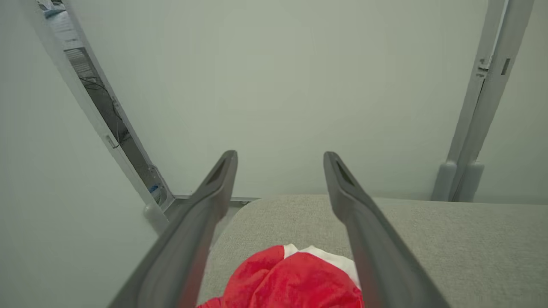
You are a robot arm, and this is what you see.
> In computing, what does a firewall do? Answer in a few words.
Filters network traffic
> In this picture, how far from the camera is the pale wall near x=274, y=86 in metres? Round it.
0.53 metres
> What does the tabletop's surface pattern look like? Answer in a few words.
Fine grey speckles
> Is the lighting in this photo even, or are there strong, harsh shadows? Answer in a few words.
Fairly even, soft lighting
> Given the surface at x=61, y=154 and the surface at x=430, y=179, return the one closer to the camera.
the surface at x=61, y=154
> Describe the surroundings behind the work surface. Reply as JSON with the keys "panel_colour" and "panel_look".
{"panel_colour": "off-white", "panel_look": "plain and smooth"}
